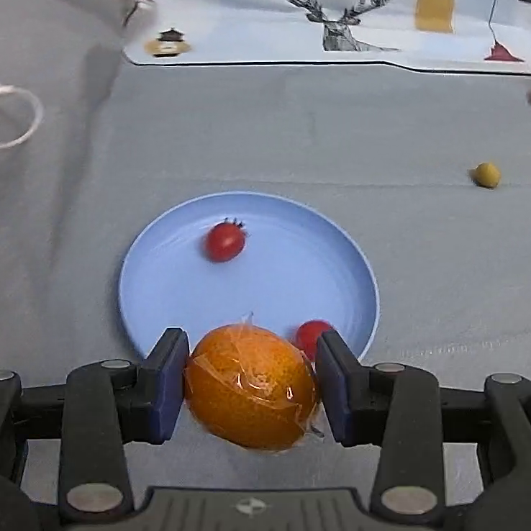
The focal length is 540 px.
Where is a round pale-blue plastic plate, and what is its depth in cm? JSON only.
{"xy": [162, 279], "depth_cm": 42.3}
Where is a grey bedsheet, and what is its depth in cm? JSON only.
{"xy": [342, 135], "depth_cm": 58.6}
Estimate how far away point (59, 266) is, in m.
0.398
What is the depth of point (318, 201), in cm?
51.7
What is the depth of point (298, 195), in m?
0.518
